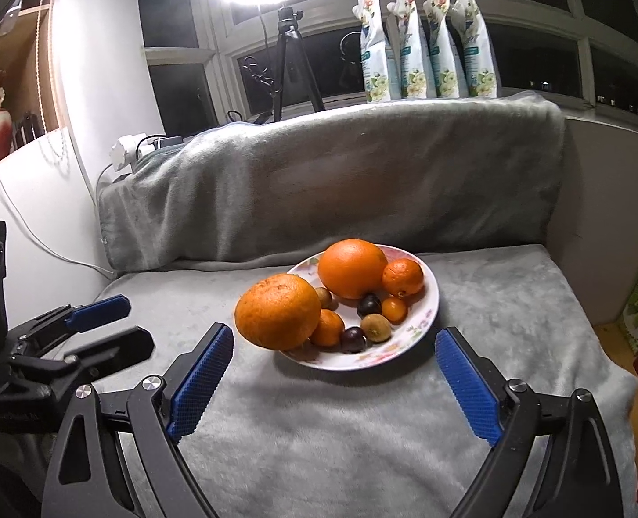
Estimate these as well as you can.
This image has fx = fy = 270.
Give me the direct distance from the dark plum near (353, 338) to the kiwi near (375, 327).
They're about 2.2 centimeters apart.
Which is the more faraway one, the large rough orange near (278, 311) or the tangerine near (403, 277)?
It's the tangerine.
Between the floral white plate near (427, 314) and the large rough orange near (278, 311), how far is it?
It's about 13.1 centimeters.
